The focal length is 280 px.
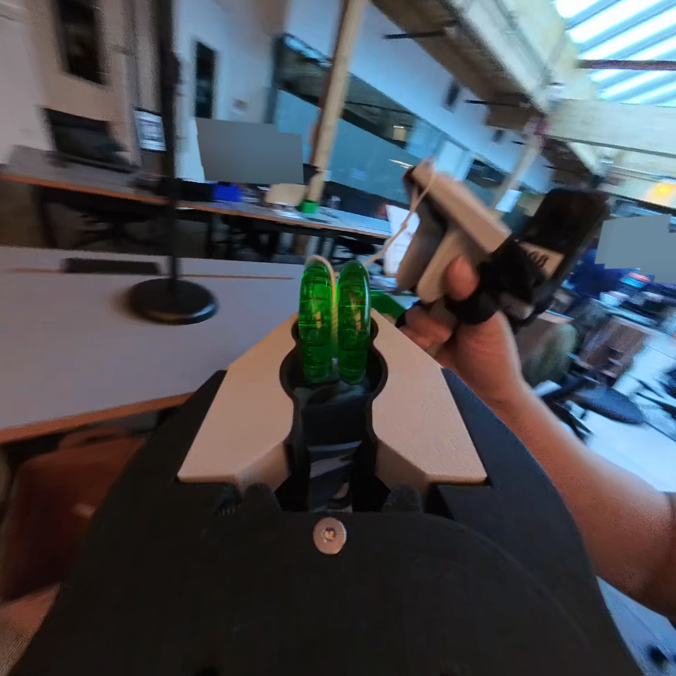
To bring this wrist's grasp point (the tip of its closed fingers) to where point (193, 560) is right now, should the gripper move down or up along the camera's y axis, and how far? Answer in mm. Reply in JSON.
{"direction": "down", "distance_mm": 51}

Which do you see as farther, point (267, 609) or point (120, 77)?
point (120, 77)

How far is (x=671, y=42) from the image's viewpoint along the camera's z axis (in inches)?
175.07

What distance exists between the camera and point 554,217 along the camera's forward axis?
0.22 m

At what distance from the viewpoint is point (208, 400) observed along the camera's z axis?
83mm

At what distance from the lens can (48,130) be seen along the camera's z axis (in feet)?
6.70

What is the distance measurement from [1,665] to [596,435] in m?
3.65

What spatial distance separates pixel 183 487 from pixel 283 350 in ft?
0.17

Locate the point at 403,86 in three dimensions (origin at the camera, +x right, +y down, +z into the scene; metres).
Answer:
(1.118, -4.311, 4.854)

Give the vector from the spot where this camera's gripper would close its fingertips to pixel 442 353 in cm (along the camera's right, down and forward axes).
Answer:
(8.4, 2.7, 7.4)

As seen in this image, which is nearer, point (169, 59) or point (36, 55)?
point (169, 59)

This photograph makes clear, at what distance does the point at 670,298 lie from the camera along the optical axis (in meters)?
3.17

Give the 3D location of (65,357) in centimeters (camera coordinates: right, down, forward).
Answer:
(-59.2, 4.3, 61.6)

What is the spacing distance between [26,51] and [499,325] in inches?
209.39

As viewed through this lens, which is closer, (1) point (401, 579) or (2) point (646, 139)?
(1) point (401, 579)

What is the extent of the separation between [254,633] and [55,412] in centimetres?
69.8

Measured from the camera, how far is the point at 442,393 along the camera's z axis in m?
0.09

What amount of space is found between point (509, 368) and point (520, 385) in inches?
0.86

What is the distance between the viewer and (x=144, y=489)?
0.201ft

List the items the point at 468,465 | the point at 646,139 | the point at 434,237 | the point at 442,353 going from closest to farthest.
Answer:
the point at 468,465 → the point at 434,237 → the point at 442,353 → the point at 646,139

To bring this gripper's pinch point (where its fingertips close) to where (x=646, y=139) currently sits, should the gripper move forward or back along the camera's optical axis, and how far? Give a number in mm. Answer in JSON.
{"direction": "forward", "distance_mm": 4385}

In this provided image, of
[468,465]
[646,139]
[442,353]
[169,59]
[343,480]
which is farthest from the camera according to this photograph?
[646,139]

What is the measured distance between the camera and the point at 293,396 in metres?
0.08

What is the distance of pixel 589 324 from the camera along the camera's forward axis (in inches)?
83.25

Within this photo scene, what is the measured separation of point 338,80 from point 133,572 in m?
4.11

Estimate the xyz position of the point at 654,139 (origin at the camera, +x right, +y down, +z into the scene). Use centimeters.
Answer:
(498.6, -312.1, 447.0)

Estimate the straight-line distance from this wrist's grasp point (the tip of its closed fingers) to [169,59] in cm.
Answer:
77.3
